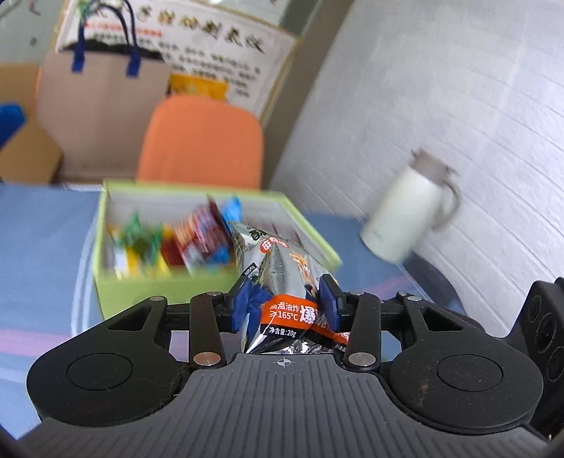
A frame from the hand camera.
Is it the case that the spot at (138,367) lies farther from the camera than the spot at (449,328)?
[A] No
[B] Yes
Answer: A
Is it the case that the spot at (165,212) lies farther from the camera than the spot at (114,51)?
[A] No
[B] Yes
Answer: A
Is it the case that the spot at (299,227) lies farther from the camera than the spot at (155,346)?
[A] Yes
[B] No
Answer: A
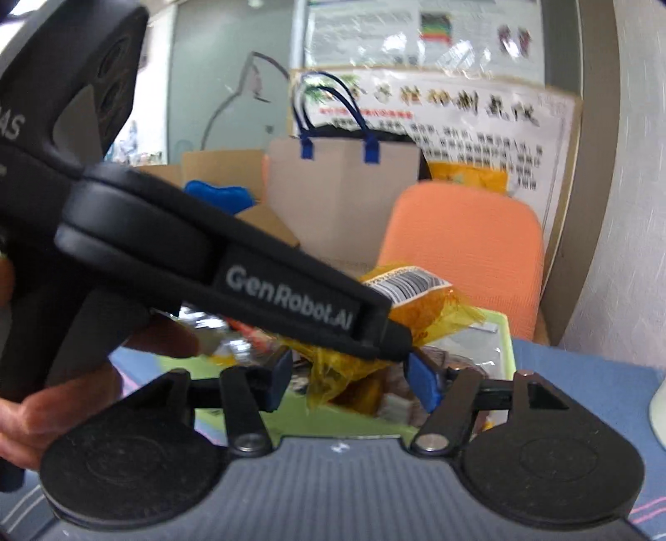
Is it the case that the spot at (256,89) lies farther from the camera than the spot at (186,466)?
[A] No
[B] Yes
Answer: B
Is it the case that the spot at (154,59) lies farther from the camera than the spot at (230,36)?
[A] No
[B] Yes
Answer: B
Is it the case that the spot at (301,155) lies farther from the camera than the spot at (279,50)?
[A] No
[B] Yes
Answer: A
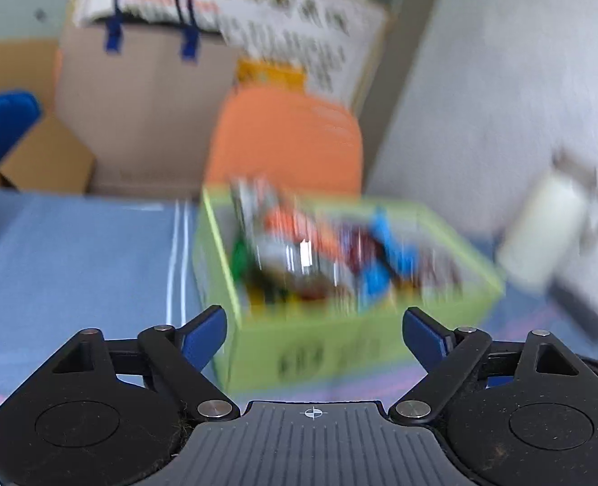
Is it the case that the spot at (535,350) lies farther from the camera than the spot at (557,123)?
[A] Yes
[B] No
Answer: B
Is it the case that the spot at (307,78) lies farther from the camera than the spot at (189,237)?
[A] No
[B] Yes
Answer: B
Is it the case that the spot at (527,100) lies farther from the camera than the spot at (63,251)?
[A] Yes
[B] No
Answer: A
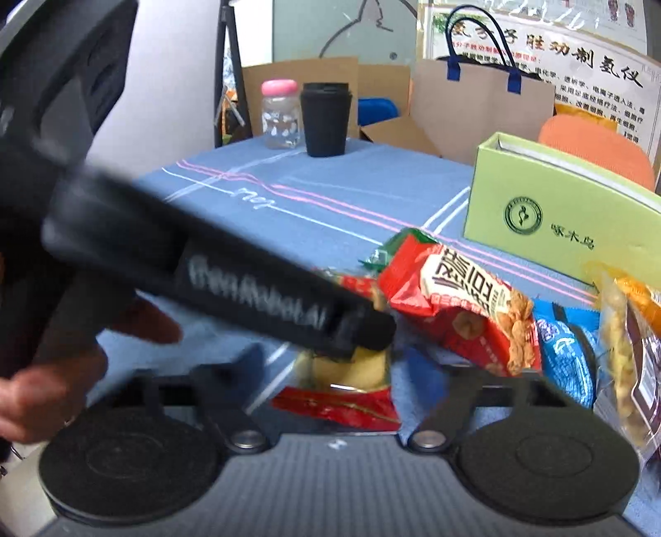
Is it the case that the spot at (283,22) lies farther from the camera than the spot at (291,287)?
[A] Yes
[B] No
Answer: A
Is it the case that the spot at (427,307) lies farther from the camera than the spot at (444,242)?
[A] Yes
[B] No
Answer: B
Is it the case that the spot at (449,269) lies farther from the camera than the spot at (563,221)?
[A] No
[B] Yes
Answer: A
